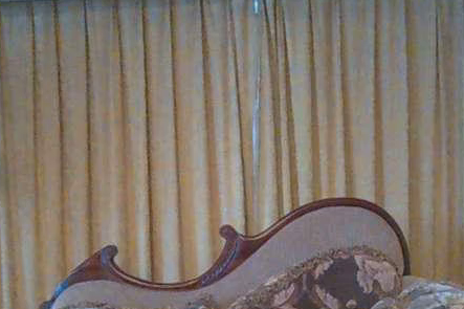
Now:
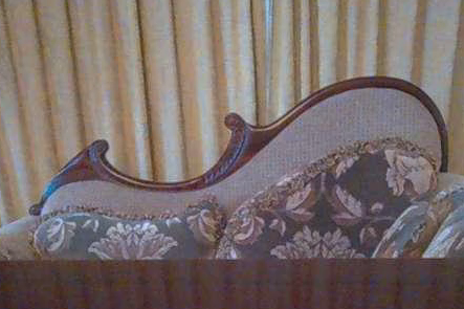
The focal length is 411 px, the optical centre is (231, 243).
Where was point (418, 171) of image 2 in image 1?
[383, 273]
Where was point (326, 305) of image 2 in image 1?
out of view
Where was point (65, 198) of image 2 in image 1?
[76, 295]
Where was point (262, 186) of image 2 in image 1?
[252, 286]
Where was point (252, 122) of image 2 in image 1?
[243, 232]
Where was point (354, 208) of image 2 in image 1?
[332, 304]
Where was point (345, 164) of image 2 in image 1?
[322, 267]
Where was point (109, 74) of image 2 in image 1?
[119, 192]
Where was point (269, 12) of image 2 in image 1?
[256, 146]
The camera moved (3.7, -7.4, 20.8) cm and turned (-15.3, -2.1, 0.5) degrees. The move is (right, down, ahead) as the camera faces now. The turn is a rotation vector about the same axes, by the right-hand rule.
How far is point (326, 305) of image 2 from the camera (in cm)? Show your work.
Match in image 1: out of view, so can't triangulate
Depth by eye ~ 37.8 cm
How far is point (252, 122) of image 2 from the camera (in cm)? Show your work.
Match in image 1: (243, 232)
Lens distortion: small
Corrected for the turn = (243, 232) rotated by (15.3, 2.1, -0.5) degrees = (258, 118)
Parallax in x = 258 - 252 = 6 px, too small to triangulate
Depth by eye ~ 203.4 cm
